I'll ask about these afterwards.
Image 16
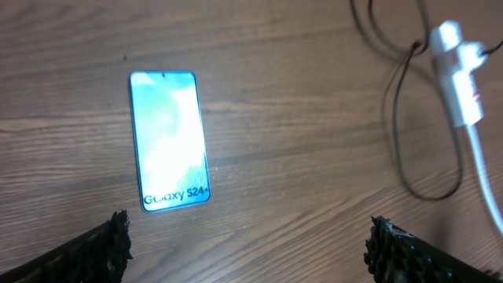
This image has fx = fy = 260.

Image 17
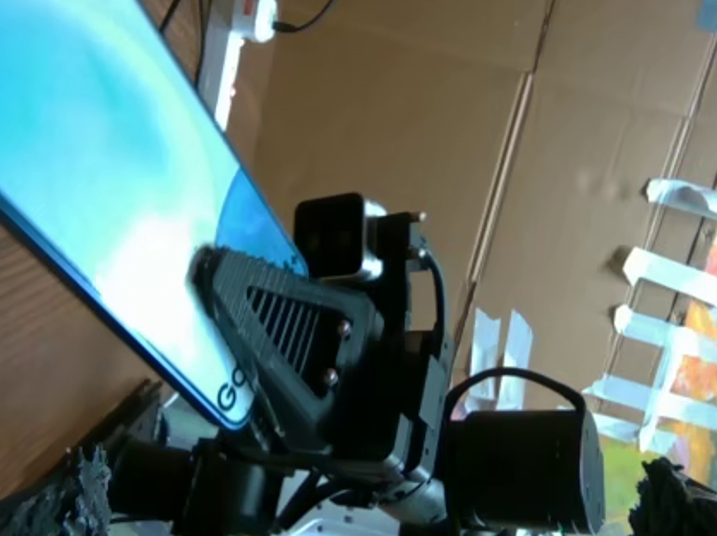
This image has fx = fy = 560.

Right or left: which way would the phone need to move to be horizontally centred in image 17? Right
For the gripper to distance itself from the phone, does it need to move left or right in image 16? Right
